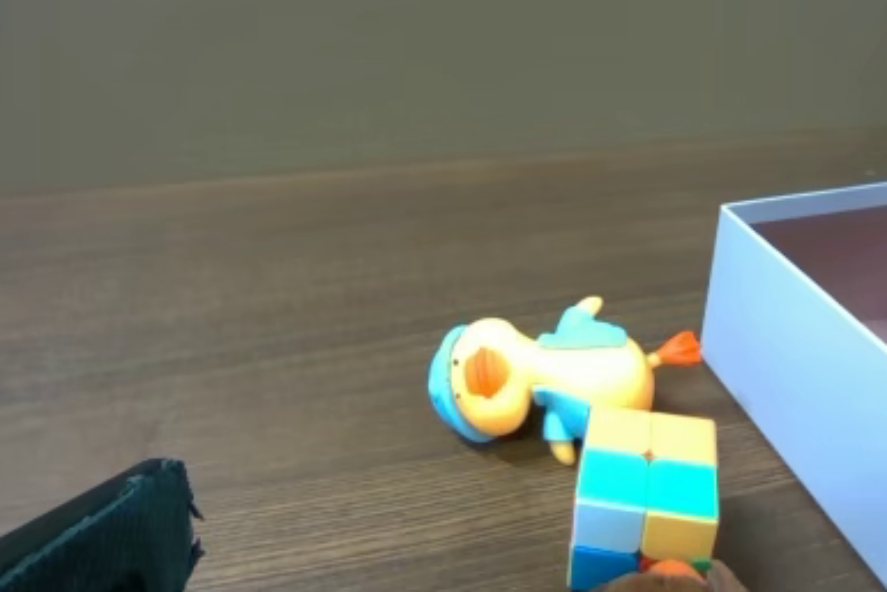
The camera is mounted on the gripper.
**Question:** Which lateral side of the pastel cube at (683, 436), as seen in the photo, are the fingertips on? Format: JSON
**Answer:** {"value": "left"}

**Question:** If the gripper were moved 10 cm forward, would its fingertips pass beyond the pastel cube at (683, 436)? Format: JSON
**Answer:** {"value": false}

